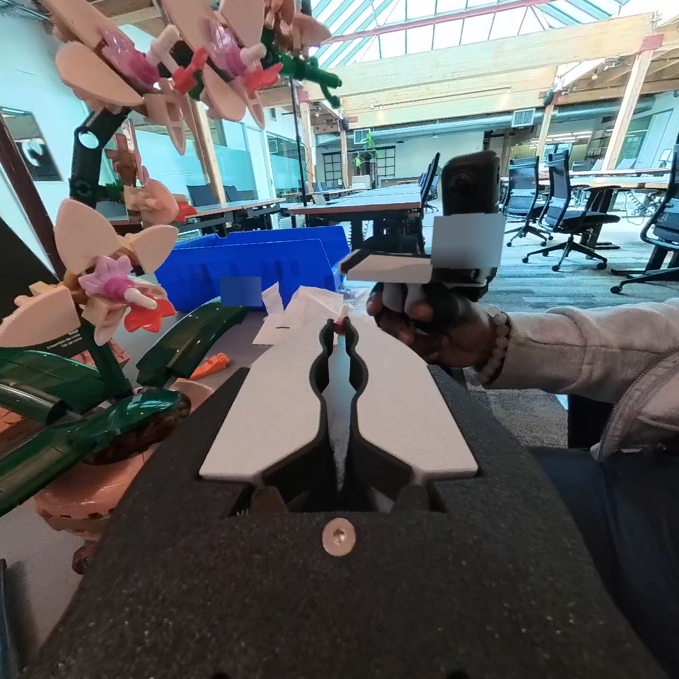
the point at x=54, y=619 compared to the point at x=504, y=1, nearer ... the point at x=54, y=619
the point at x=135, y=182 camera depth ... 11cm
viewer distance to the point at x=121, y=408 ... 11cm
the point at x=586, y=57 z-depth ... 435cm
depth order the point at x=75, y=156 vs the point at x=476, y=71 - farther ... the point at x=476, y=71
